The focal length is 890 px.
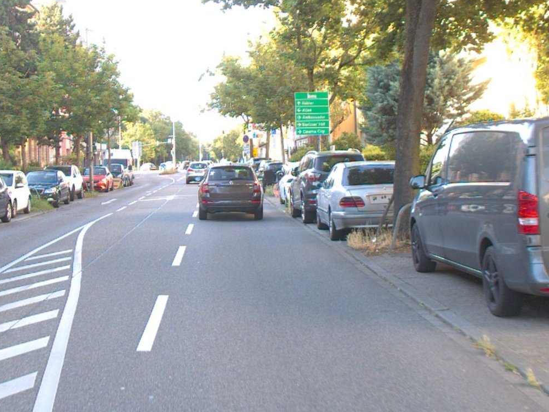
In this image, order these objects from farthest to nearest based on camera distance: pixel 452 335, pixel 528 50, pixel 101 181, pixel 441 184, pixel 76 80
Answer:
pixel 101 181
pixel 76 80
pixel 528 50
pixel 441 184
pixel 452 335

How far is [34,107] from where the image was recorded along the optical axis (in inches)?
1295

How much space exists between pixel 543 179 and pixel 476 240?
165cm

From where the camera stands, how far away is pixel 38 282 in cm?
1148

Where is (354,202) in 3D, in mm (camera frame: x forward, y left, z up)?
(16148, -1439, 57)

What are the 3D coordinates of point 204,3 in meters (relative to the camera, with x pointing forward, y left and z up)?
(25.49, 2.03, 5.61)

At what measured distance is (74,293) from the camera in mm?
10327

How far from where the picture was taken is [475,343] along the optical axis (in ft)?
25.2

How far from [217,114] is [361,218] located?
192 ft

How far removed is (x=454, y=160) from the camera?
35.0ft

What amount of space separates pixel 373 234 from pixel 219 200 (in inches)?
296

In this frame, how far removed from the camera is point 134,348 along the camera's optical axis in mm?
7355

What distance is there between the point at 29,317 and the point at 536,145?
5.04 metres

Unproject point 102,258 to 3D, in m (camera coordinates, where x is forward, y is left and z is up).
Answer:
(14.02, 2.73, -0.80)

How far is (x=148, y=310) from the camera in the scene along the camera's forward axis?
9.26 metres

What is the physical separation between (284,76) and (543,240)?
3138 centimetres

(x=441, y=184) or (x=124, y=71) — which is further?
(x=124, y=71)

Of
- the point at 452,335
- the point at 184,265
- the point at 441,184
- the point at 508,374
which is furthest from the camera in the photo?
the point at 184,265

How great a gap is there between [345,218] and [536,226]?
321 inches

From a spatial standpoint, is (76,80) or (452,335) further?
(76,80)

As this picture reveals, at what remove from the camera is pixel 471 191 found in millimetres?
9547

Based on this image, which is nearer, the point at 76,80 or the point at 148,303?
the point at 148,303

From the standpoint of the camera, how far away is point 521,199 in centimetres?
818
